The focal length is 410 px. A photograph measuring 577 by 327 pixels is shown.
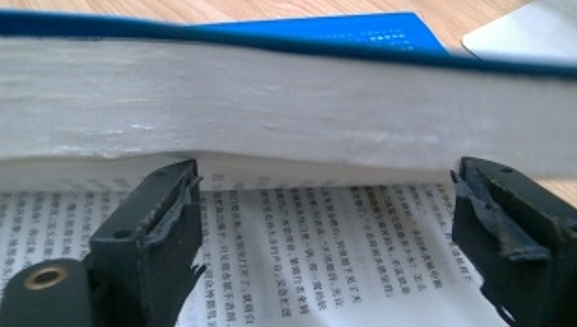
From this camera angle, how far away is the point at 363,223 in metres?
0.185

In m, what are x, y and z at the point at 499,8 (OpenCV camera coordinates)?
(0.152, -0.112, 0.287)

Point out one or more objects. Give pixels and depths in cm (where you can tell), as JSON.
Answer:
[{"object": "printed page", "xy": [309, 268], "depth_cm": 17.1}, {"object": "thick page block", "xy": [271, 118]}]

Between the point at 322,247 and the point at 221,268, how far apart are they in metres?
0.044

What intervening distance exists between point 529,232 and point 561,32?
266 mm

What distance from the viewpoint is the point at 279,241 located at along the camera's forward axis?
177 millimetres

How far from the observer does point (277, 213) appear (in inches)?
7.26

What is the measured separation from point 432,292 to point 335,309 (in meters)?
0.042

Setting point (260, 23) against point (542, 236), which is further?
point (260, 23)

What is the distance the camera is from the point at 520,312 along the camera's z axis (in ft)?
0.246

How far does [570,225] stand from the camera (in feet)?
0.219

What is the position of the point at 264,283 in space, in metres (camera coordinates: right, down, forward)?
(-0.010, 0.049, 0.166)

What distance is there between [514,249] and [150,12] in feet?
0.830

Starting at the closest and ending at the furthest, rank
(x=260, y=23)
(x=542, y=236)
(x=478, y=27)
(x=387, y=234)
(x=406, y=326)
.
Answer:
(x=542, y=236)
(x=406, y=326)
(x=387, y=234)
(x=260, y=23)
(x=478, y=27)

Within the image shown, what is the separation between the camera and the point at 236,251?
17.3 cm

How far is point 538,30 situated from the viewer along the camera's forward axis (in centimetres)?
27.3

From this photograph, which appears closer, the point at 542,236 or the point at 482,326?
the point at 542,236

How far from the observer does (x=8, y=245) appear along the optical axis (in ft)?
0.551
